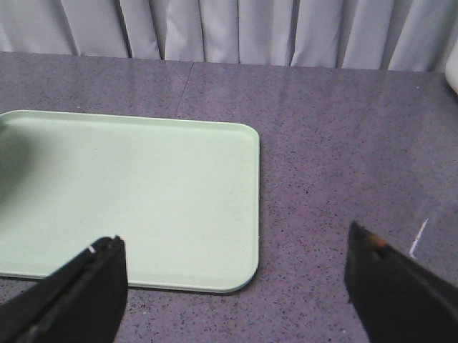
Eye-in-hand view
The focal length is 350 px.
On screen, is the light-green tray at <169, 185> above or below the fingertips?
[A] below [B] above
[B]

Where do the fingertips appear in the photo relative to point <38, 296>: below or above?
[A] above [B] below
[A]

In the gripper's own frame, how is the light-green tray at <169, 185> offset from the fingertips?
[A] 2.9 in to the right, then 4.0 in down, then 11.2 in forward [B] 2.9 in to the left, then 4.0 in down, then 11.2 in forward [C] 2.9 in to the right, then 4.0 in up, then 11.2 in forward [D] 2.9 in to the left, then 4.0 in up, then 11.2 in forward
[B]

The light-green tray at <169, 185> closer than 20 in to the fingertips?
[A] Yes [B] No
[A]

